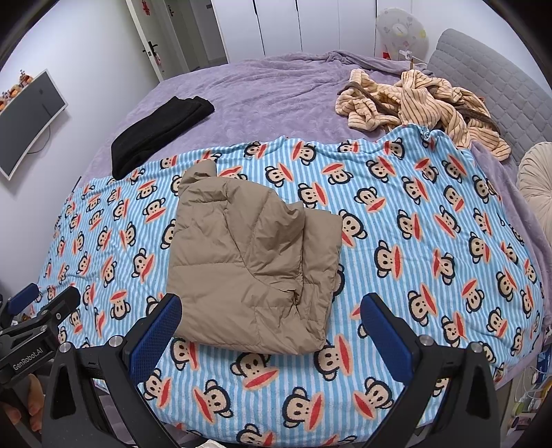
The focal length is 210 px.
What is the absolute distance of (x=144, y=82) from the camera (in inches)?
58.39

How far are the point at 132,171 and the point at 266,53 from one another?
1.874 m

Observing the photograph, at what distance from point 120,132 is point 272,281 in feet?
3.621

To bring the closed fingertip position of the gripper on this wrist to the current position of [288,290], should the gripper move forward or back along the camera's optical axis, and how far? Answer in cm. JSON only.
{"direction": "forward", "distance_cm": 17.7}

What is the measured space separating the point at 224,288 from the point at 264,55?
2252 mm

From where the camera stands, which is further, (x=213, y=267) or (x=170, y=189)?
(x=170, y=189)

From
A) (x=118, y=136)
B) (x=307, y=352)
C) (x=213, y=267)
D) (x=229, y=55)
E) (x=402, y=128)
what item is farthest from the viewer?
(x=229, y=55)

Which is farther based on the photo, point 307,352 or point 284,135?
point 284,135

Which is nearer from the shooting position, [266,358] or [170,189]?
[266,358]

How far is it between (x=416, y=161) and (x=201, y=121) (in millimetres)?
768

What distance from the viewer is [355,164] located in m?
0.520

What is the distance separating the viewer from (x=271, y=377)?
0.302 metres

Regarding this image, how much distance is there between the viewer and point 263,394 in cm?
28.4

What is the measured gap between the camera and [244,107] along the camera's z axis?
716mm

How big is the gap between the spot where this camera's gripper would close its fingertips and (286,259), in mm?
197

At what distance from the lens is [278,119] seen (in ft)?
2.192

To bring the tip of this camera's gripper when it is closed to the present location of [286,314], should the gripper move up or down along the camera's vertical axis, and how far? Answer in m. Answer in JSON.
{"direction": "down", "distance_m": 0.079}

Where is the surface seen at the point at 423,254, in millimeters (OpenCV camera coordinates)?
(337, 43, 374)

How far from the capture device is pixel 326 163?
541 millimetres

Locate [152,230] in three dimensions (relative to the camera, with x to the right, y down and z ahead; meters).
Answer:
(-0.300, -0.012, 0.484)

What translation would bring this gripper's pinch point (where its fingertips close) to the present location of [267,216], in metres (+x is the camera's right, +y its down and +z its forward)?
(-0.005, -0.065, 0.186)

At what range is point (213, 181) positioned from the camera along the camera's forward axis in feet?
1.250

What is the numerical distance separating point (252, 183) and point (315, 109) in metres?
0.551

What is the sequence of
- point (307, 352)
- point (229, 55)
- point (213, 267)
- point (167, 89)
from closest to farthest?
point (307, 352) < point (213, 267) < point (167, 89) < point (229, 55)

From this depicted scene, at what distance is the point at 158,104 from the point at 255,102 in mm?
618

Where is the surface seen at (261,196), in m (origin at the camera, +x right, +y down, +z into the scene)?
(-0.013, -0.060, 0.328)

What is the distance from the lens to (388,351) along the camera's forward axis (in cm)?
7.6
